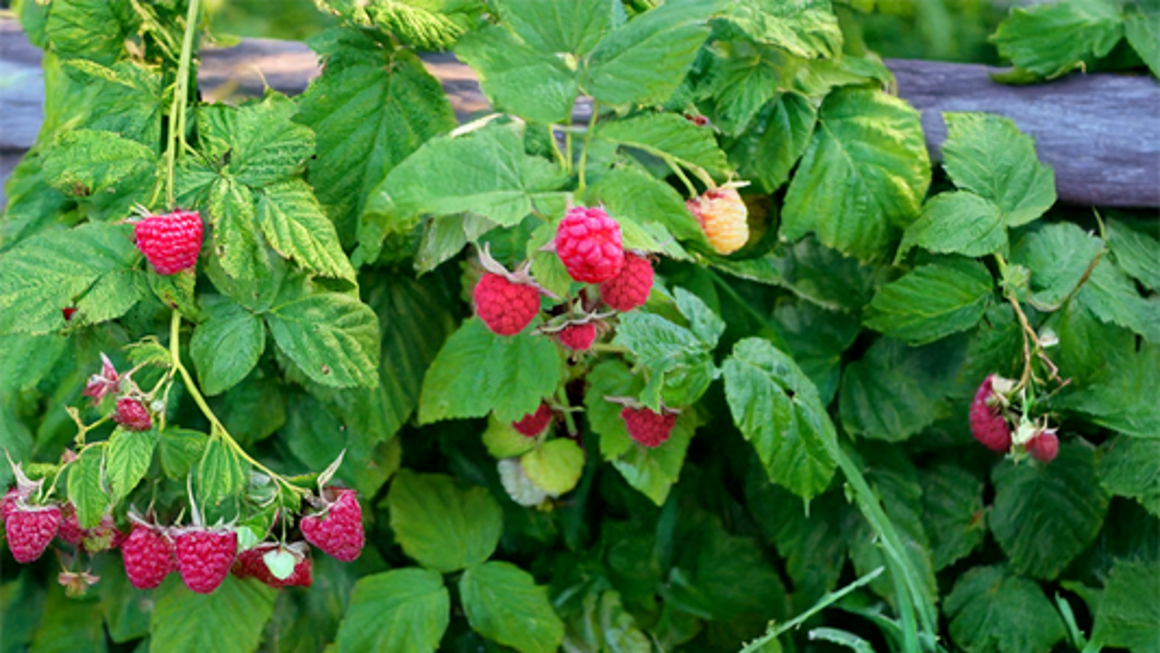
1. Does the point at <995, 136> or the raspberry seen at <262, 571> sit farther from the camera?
The point at <995, 136>.
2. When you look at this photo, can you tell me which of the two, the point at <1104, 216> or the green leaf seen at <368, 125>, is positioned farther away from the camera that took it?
The point at <1104, 216>.
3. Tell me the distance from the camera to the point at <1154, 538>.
0.57 m.
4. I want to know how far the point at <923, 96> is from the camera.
0.56 m.
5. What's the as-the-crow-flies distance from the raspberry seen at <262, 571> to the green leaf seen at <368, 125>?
0.15 m.
